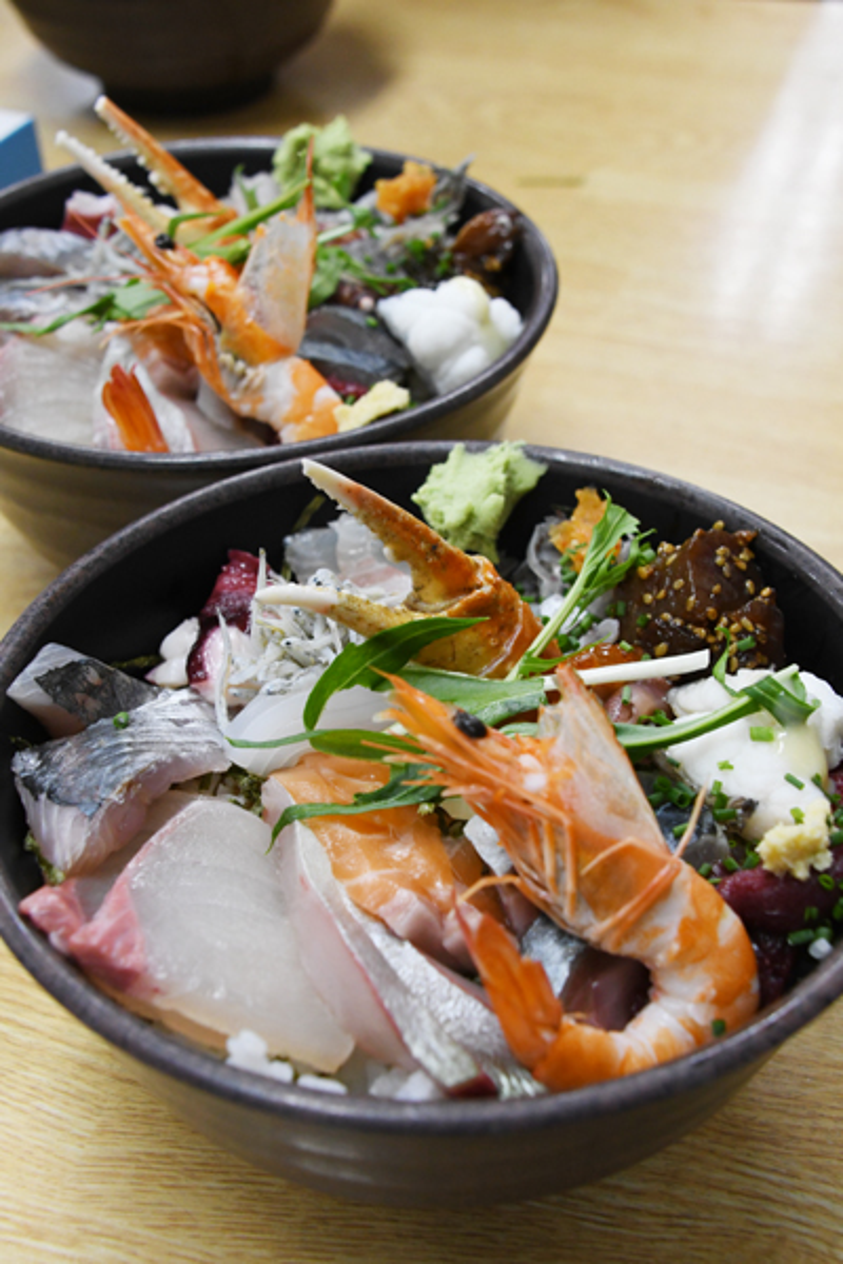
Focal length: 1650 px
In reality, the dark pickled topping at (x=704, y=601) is 0.04 m wide.
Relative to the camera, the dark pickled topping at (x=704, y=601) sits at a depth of 0.36 m.
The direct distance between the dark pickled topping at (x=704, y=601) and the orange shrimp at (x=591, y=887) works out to 0.08 m.
